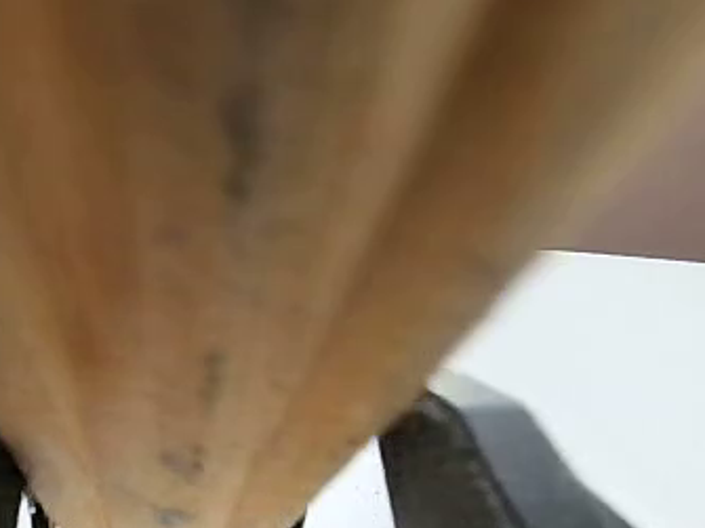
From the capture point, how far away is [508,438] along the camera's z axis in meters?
0.070

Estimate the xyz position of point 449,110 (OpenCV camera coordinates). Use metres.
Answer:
(0.006, -0.010, 0.045)

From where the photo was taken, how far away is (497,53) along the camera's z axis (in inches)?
1.75

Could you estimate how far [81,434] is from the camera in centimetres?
6.0

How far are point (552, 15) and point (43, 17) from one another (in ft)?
0.094

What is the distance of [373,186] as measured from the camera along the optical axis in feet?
0.150

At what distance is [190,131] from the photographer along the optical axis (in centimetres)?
4.0

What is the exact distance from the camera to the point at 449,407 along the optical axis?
0.075m

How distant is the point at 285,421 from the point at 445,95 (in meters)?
0.034

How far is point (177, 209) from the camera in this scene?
4.3 cm

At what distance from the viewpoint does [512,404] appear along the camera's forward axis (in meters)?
0.076

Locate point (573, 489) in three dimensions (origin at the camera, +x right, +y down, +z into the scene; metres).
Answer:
(0.021, 0.022, 0.065)

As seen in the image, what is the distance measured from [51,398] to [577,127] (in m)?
0.048

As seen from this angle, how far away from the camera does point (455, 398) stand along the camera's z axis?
0.252 ft

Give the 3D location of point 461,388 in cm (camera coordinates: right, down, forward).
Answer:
(1.3, 1.5, 8.0)
